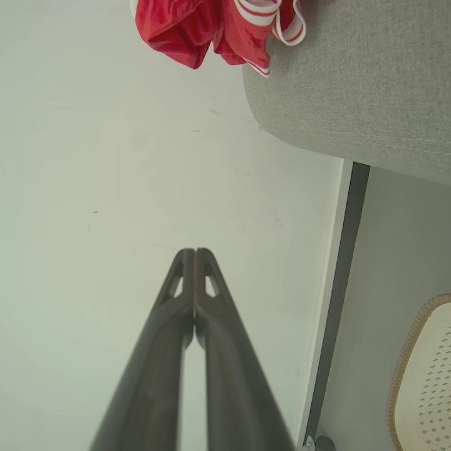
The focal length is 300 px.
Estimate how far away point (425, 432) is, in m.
0.45
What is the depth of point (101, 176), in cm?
58.8
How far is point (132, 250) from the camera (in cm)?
66.5
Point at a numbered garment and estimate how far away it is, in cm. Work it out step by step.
Location: (174, 39)
Opposite edges: (141, 38), (303, 38)
Apparent size = 303 - 141 = 162 px
Real size ≈ 11.7 cm
Distance = focal length · real size / apparent size = 300 · 11.7 / 162 = 21.7 cm
